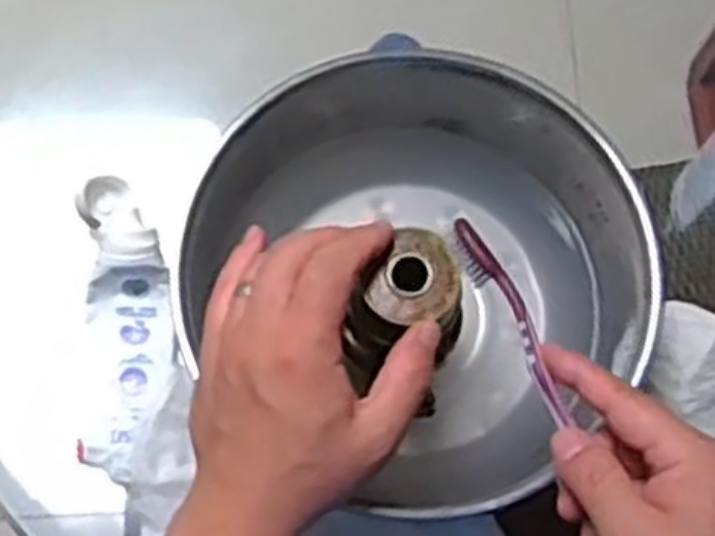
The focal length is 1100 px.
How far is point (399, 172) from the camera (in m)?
0.553
